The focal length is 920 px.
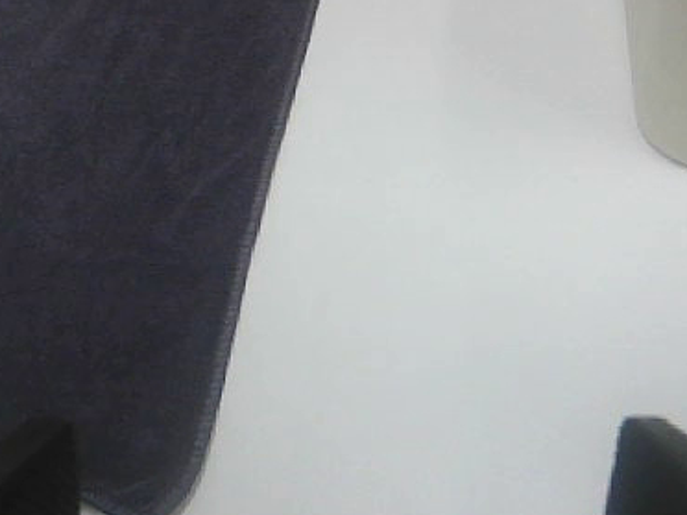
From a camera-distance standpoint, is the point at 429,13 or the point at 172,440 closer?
the point at 172,440

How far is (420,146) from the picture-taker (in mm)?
429

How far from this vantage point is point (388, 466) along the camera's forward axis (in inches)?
13.58

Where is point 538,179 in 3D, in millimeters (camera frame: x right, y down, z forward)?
(88, -35, 416)

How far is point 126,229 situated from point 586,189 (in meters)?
0.205

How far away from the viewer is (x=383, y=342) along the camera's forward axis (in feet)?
1.225

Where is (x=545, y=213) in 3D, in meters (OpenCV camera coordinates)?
(0.089, -0.020, 0.406)

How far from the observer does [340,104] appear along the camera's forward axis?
0.445 meters

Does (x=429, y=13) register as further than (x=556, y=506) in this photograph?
Yes

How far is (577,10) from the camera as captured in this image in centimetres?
47.6

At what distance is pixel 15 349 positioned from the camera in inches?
14.87

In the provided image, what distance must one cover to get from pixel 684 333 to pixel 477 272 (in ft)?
0.279

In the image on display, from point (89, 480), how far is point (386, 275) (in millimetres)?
143

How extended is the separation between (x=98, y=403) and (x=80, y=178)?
4.53 inches

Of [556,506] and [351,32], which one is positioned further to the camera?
[351,32]

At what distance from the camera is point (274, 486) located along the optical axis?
13.48 inches

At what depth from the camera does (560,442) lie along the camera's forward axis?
0.347 metres

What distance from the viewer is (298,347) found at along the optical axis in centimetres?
37.3

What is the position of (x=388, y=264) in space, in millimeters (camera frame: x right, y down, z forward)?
(19, 3, 394)

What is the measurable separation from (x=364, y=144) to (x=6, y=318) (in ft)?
0.574

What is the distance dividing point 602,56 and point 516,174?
8.8cm
